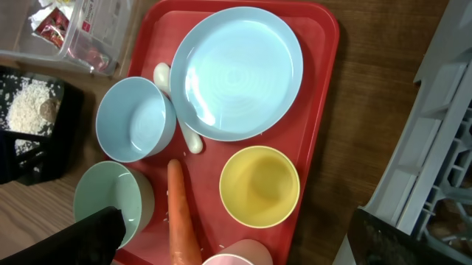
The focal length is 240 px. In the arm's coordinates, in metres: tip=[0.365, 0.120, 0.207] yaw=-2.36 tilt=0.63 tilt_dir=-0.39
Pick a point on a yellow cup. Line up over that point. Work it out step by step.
Yellow cup: at (259, 186)
Going straight down, the gripper lands at: (280, 185)
Offset right in the image ≈ -0.024 m
Offset up in the image ≈ -0.002 m
Image right, in the arm's axes = (cos(yaw), sin(yaw)) = (cos(-2.36), sin(-2.36)) = (-0.710, -0.704)
Image up, in the arm's axes = (-sin(yaw), cos(yaw)) = (0.704, -0.710)
Move = offset right * image right + offset up * image up = -0.024 * (-0.710, -0.704) + (-0.002) * (0.704, -0.710) = (0.016, 0.018) m
Target = tip + move = (0.365, 0.120) + (0.016, 0.018) = (0.381, 0.138) m
Distance to move = sqrt(0.016^2 + 0.018^2) = 0.024 m
Lined up before moving (within 0.02 m)? 0.024 >= 0.02, so no
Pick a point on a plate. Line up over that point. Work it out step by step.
Plate: at (236, 70)
Going straight down, the gripper lands at: (280, 185)
Offset right in the image ≈ -0.057 m
Offset up in the image ≈ 0.154 m
Image right, in the arm's axes = (cos(yaw), sin(yaw)) = (cos(-2.36), sin(-2.36)) = (-0.710, -0.704)
Image up, in the arm's axes = (-sin(yaw), cos(yaw)) = (0.704, -0.710)
Move = offset right * image right + offset up * image up = -0.057 * (-0.710, -0.704) + 0.154 * (0.704, -0.710) = (0.149, -0.069) m
Target = tip + move = (0.365, 0.120) + (0.149, -0.069) = (0.514, 0.051) m
Distance to move = sqrt(0.149^2 + (-0.069)^2) = 0.164 m
Lined up before moving (within 0.02 m)? 0.164 >= 0.02, so no
